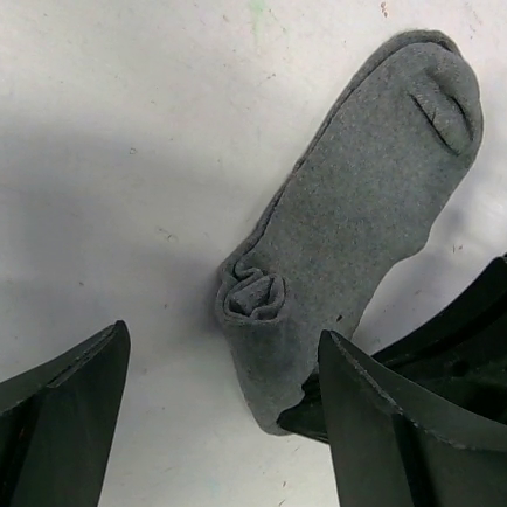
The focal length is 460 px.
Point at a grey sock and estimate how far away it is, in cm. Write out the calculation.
Pixel: (355, 209)
Opposite edges: (238, 375), (461, 58)
Span in pixels = sqrt((461 - 238)^2 + (375 - 58)^2) = 388 px
Actual span: about 17.0 cm
Distance = focal length * actual span / span in pixels = 460 * 17.0 / 388 = 20.2 cm
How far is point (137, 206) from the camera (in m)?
0.160
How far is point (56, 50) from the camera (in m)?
0.132
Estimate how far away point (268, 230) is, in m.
0.193
